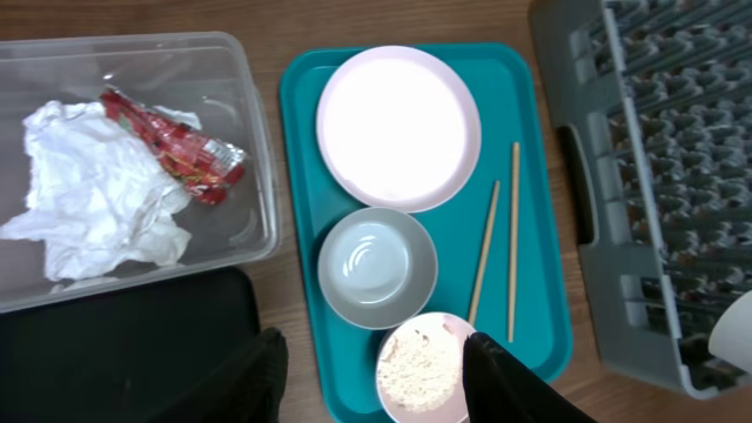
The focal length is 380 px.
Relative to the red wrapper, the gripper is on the right.
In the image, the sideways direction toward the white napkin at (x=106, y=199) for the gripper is left.
